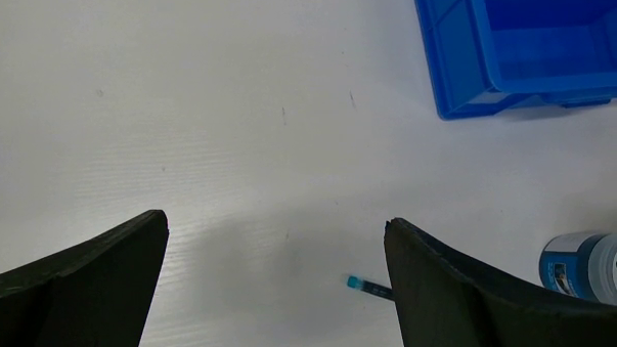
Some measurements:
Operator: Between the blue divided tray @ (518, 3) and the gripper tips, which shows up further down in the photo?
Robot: the gripper tips
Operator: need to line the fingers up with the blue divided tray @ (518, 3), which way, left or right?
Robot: right
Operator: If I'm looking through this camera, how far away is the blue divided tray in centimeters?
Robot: about 35.0 centimetres
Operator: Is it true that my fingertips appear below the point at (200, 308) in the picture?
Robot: no
